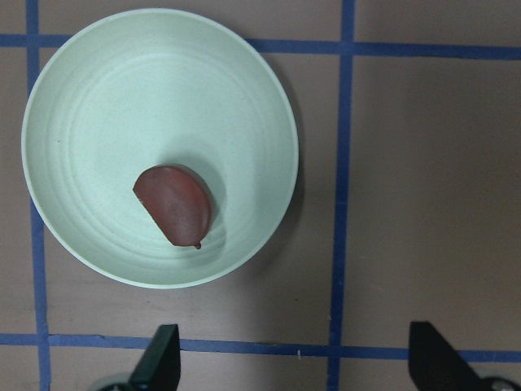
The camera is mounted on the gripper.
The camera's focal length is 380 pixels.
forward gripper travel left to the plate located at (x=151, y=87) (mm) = 138
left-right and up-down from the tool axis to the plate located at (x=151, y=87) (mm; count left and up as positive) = [97, 126]
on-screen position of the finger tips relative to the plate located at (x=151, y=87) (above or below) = below
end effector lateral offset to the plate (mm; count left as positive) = 97
